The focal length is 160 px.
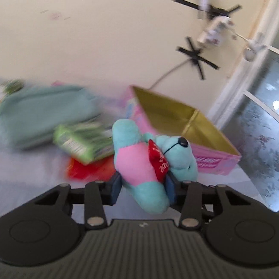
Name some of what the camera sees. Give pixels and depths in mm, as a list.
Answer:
- plush bear [147,159]: 124 mm

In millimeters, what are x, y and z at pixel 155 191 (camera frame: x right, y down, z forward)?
(12, 39, 117)

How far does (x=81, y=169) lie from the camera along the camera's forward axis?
22.2 centimetres

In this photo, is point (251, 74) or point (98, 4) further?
point (251, 74)

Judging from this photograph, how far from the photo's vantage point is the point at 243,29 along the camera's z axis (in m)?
0.458

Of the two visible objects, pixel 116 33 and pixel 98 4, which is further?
pixel 116 33

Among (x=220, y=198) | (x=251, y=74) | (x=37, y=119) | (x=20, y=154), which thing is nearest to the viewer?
(x=220, y=198)

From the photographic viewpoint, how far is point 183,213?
0.067 meters

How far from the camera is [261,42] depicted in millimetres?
347

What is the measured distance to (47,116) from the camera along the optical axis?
23.3cm

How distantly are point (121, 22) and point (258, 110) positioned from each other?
2.011 feet

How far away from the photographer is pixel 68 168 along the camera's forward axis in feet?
0.720

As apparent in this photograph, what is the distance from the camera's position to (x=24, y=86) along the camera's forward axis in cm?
34.7

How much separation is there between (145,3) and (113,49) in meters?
0.176

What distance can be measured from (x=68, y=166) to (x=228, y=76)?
0.719 m

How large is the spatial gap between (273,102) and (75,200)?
71.7cm

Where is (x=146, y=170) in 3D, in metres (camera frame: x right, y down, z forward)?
(0.005, 0.024, 0.121)

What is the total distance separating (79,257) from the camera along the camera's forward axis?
4.0 cm
